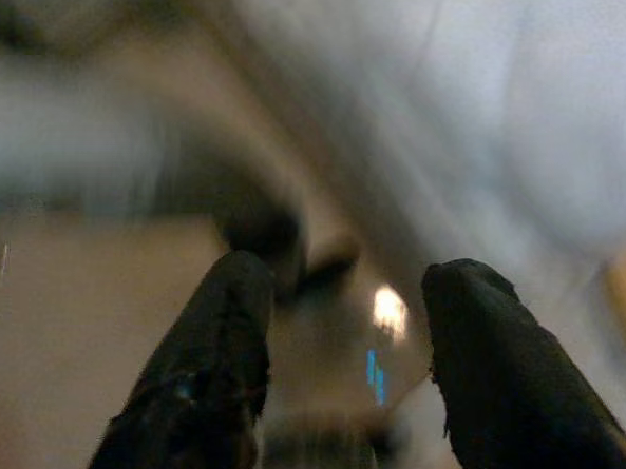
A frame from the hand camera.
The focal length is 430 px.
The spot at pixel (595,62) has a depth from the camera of 0.18 m.
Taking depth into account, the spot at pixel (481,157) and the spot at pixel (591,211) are 0.06 m apart.
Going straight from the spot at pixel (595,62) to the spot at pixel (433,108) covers 0.07 m.
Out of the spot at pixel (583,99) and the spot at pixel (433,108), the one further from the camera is the spot at pixel (433,108).
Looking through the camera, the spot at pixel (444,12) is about 0.22 m away.
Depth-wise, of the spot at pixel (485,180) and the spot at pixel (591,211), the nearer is the spot at pixel (591,211).
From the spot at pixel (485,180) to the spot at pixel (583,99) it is 0.06 m.
